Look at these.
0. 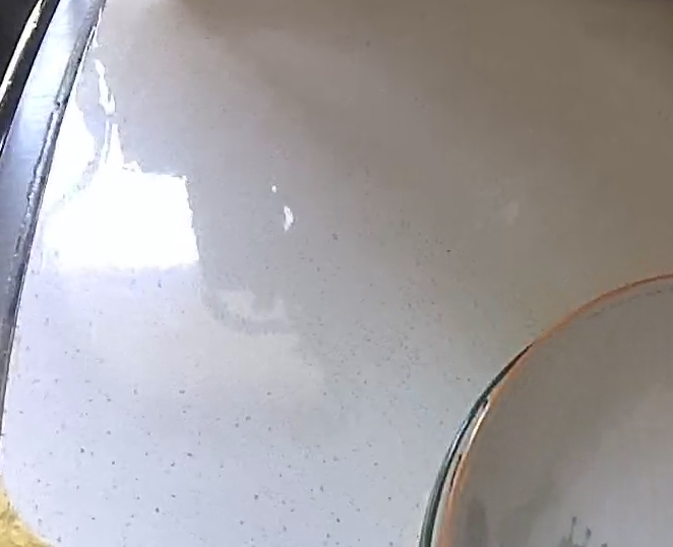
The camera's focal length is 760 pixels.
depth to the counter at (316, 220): 28 cm
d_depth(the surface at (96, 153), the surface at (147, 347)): 4 cm
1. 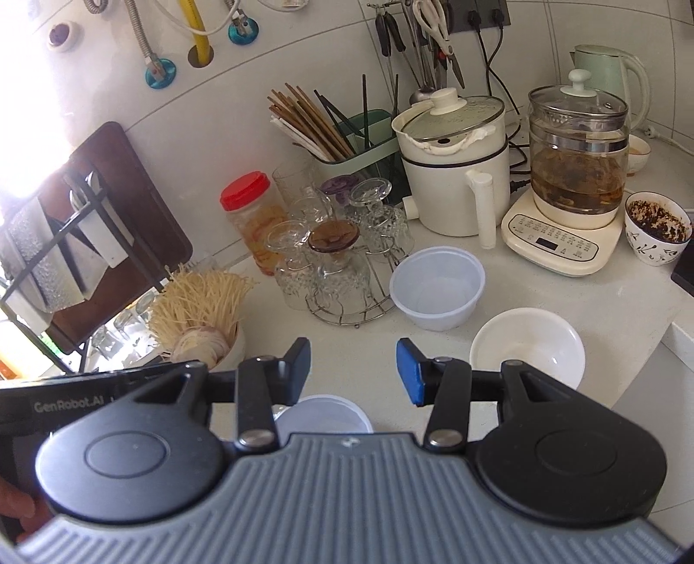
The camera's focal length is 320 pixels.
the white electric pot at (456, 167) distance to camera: 40 cm
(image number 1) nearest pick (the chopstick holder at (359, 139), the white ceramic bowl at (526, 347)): The white ceramic bowl
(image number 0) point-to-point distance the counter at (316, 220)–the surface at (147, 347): 8 cm
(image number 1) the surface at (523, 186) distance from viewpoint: 50 cm
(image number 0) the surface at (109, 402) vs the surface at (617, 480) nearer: The surface at (617, 480)
